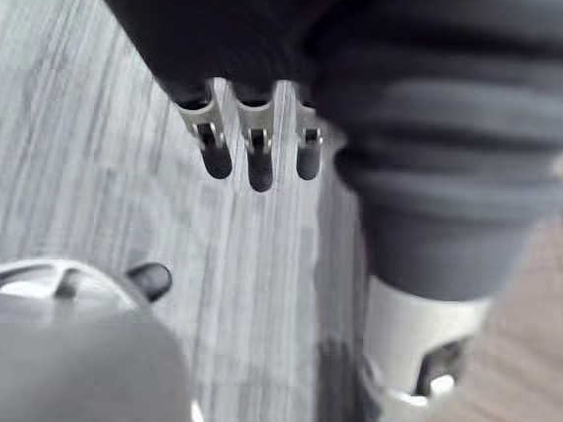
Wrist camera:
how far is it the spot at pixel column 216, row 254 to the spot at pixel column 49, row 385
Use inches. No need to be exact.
approx. 18 in
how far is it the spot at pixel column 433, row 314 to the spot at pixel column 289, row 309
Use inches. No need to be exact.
approx. 24 in
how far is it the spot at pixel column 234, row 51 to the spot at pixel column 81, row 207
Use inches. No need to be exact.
approx. 24 in
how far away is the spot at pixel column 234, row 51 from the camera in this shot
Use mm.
approx. 77 mm
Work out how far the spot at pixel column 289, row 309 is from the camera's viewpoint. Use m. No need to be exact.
approx. 0.64 m
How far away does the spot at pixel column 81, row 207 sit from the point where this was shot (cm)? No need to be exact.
approx. 56 cm
